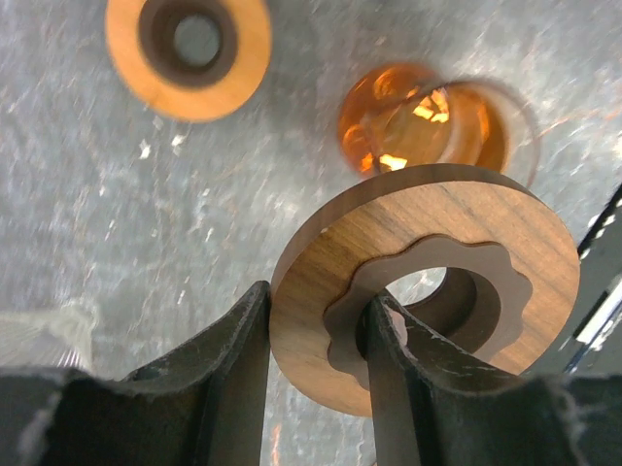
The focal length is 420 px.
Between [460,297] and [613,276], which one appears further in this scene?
[613,276]

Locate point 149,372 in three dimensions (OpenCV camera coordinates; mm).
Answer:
(-28, 24, 73)

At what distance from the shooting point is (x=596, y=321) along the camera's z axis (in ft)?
1.219

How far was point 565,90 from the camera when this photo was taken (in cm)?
30.0

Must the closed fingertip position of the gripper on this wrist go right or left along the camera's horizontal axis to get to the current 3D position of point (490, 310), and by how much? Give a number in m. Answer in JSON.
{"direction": "right", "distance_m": 0.056}

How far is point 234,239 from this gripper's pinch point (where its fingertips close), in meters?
0.196

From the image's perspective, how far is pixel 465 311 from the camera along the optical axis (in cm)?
14.7

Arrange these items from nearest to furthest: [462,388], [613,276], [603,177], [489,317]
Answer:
1. [462,388]
2. [489,317]
3. [603,177]
4. [613,276]

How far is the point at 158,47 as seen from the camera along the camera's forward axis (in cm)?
26.6

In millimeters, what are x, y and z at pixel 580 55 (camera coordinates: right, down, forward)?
(193, -127, 292)

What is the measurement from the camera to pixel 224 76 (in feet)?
0.881

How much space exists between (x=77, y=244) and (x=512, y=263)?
0.319m

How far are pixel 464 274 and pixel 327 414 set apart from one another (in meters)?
0.304

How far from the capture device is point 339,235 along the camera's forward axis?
0.367ft

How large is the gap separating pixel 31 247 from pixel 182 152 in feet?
0.470

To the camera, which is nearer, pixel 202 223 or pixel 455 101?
pixel 455 101

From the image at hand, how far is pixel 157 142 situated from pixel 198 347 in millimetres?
250

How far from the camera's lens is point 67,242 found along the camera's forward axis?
0.331 m

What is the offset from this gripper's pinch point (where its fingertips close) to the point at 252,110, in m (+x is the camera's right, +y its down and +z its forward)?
(-0.044, -0.106, 0.150)

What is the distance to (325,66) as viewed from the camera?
291mm

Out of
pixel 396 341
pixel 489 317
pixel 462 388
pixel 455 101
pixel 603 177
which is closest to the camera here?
pixel 462 388

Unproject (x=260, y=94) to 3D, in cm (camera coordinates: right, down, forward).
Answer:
(-3.5, -9.7, 29.6)

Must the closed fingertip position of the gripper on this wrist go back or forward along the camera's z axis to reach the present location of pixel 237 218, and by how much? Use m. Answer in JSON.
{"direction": "forward", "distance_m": 0.179}

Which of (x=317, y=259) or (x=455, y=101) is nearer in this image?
(x=317, y=259)

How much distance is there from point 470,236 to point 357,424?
0.345 meters

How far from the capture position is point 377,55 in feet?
0.949

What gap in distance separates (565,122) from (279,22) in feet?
0.728
